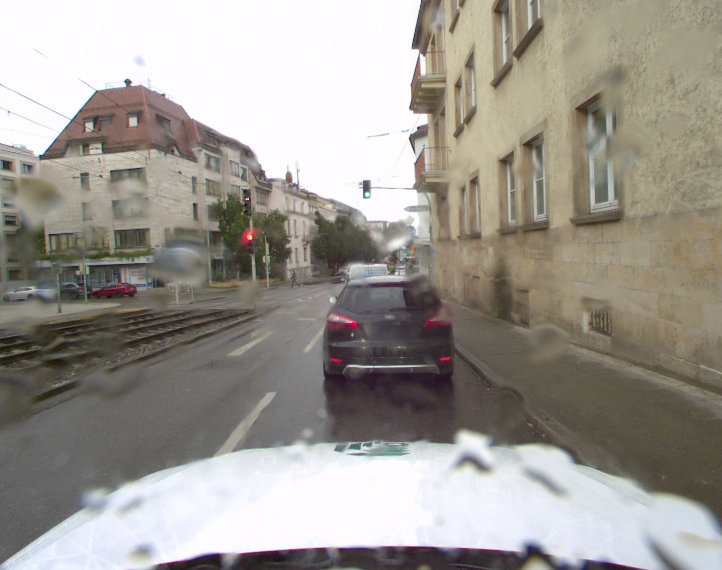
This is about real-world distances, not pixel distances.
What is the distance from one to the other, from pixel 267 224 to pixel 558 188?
5866 centimetres

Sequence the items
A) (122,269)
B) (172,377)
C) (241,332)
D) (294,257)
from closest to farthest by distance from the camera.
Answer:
(172,377) → (241,332) → (122,269) → (294,257)

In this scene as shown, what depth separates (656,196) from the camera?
5.33 m

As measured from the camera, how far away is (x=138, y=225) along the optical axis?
157 ft

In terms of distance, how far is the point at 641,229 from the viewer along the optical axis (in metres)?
5.69

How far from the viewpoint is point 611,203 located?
22.0 feet

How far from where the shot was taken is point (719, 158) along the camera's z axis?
4366mm

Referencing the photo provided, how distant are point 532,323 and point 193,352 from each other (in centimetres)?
708

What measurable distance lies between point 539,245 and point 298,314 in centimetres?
982

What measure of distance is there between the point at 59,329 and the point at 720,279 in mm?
17441

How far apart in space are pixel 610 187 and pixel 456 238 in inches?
436

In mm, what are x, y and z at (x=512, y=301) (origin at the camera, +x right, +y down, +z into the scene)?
(3675, 381, 11029)

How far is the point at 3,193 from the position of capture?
68609mm

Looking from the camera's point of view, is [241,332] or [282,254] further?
[282,254]

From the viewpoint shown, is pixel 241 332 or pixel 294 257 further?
pixel 294 257

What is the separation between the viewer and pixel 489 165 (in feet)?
41.2

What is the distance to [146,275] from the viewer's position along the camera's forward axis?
48098 mm

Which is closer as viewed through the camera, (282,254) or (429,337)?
(429,337)

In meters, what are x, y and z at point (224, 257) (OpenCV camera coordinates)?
(-16.37, -3.28, 54.58)

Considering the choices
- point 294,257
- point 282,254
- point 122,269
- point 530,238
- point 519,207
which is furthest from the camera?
point 294,257

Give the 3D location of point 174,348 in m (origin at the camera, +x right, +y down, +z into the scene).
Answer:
(-3.85, 1.29, 9.45)

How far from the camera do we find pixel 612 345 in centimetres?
659

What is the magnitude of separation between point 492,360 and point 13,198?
85321mm
